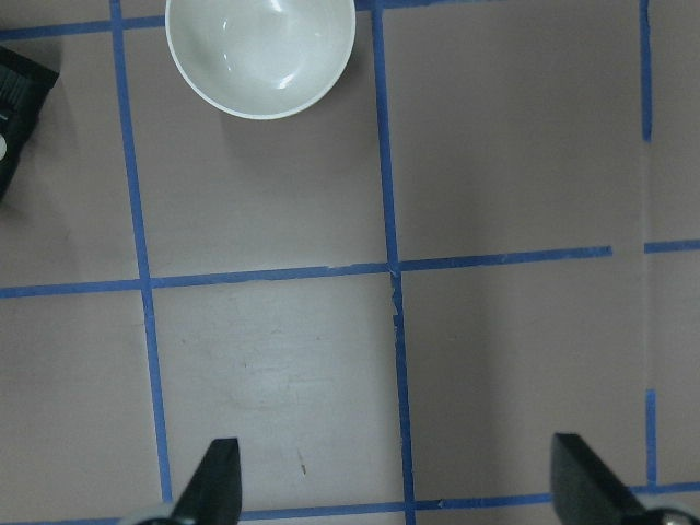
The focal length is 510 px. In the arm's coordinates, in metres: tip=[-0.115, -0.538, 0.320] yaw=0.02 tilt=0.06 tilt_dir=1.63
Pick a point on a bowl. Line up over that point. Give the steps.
Bowl: at (260, 59)
Where the gripper would land: (369, 306)
Offset right in the picture ≈ -0.095 m
Offset up in the picture ≈ 0.230 m
Picture right, in the arm's axes = (cos(yaw), sin(yaw)) = (cos(0.02), sin(0.02)) = (1.000, 0.020)
Picture up, in the arm's axes = (-sin(yaw), cos(yaw)) = (-0.020, 1.000)
Move = offset right * picture right + offset up * picture up = -0.095 * (1.000, 0.020) + 0.230 * (-0.020, 1.000) = (-0.100, 0.228) m
Target = tip + move = (-0.115, -0.538) + (-0.100, 0.228) = (-0.215, -0.310) m
Distance to move = sqrt((-0.100)^2 + 0.228^2) = 0.249 m
Lined up to begin with (within 0.02 m)? 0.249 >= 0.02, so no
